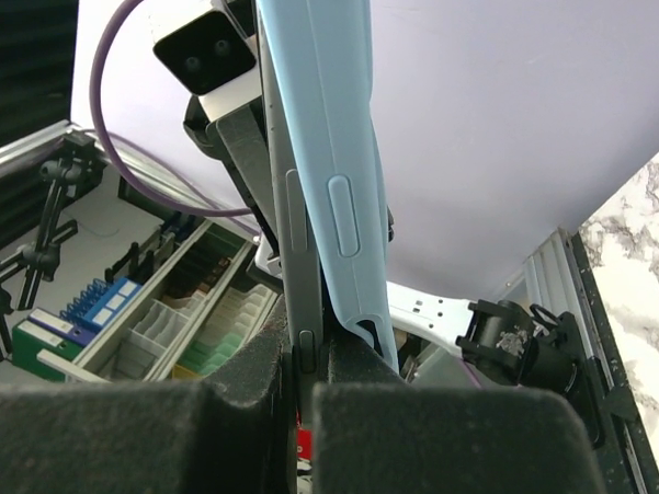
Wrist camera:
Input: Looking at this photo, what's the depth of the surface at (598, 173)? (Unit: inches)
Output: approximately 26.0 inches
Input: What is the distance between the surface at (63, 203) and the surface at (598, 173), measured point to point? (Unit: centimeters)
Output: approximately 92.6 centimeters
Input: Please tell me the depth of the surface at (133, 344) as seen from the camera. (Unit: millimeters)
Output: approximately 2200 millimeters
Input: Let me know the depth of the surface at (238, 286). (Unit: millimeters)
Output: approximately 2817 millimeters
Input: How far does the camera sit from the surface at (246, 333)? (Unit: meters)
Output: approximately 2.501 meters
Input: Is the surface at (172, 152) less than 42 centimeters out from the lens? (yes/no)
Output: no
